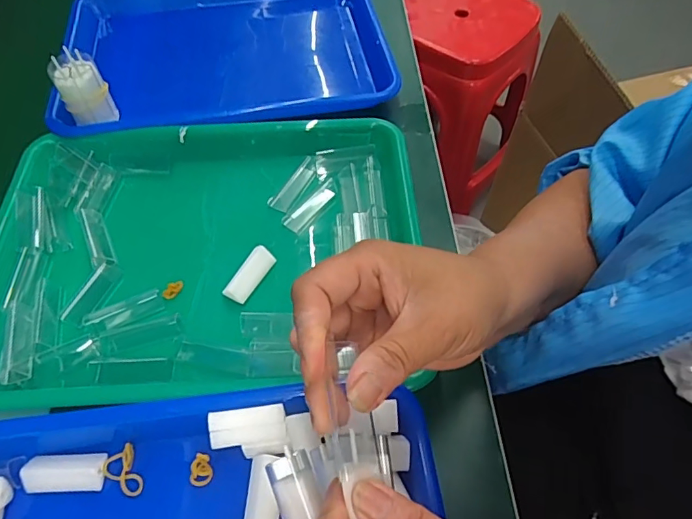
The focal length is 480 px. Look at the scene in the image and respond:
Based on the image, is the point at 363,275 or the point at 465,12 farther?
the point at 465,12

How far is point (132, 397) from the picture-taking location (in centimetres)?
29.8

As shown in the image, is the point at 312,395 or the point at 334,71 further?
the point at 334,71

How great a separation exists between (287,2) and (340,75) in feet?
0.345

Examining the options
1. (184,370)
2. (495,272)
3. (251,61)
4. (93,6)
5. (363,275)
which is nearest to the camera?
(363,275)

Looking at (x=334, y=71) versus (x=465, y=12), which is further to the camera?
(x=465, y=12)

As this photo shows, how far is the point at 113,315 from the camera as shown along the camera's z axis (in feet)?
1.140

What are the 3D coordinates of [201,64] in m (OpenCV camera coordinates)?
(-0.192, -0.260, 0.633)

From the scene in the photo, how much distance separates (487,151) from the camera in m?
1.488

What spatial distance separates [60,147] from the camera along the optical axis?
413 mm

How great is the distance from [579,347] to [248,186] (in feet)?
1.014

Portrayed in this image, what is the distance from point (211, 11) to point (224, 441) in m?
0.514

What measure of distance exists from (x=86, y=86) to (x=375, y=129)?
25.7cm

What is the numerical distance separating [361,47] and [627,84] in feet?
1.834

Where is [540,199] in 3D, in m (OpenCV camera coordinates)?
(0.137, -0.042, 0.344)

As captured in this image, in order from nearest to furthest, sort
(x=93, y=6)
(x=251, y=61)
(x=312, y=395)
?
1. (x=312, y=395)
2. (x=93, y=6)
3. (x=251, y=61)

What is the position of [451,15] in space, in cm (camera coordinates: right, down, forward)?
(22.0, -50.9, 101.2)

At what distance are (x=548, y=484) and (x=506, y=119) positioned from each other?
4.081 feet

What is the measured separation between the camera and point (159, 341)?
1.118ft

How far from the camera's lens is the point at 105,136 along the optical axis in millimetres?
422

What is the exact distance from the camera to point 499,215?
0.927m

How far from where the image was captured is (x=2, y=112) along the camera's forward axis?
172.1 cm

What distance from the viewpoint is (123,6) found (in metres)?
0.556
